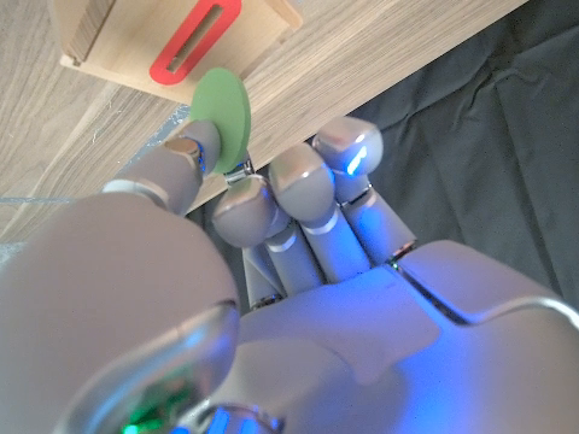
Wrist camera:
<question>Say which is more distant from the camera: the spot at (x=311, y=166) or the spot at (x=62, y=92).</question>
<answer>the spot at (x=62, y=92)</answer>
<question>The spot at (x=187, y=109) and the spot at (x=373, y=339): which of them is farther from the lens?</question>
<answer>the spot at (x=187, y=109)</answer>
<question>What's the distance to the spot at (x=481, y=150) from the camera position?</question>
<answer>approx. 41.6 centimetres</answer>
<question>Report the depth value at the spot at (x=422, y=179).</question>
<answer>approx. 46.1 centimetres</answer>
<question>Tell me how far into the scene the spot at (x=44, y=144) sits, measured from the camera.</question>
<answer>approx. 31.3 centimetres</answer>
